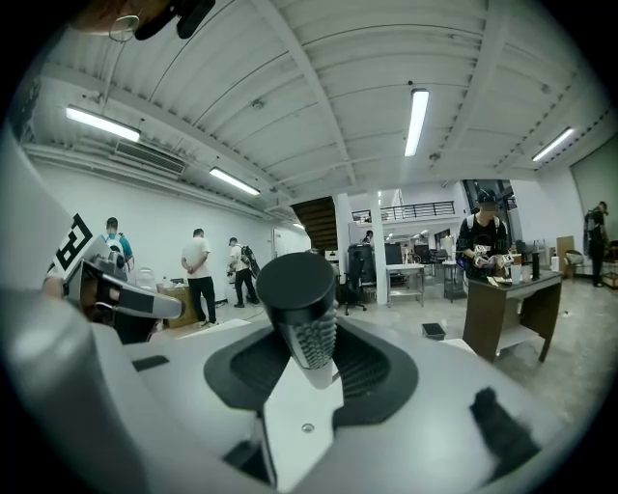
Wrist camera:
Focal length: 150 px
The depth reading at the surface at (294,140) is 2.07 m.
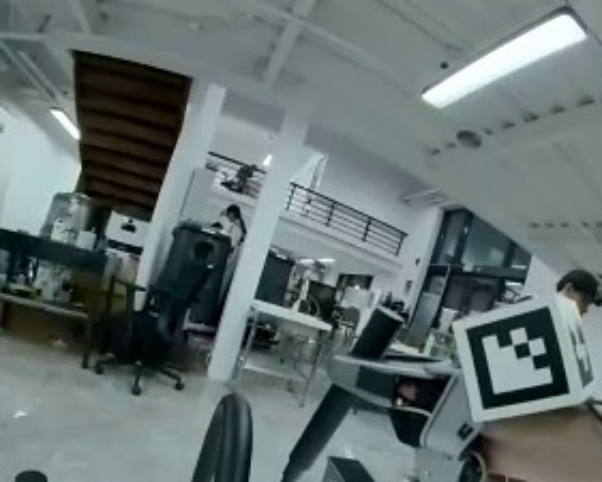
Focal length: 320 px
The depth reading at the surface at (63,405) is 1.43 m.
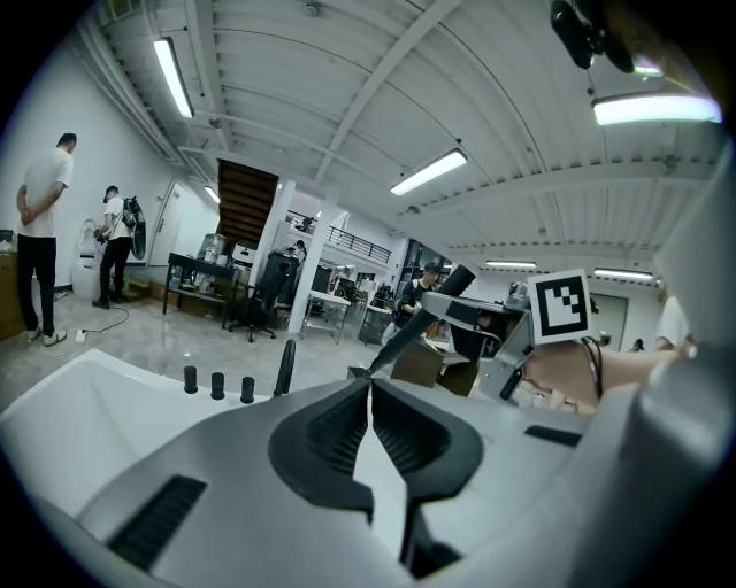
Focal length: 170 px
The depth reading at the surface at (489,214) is 2.52 m.
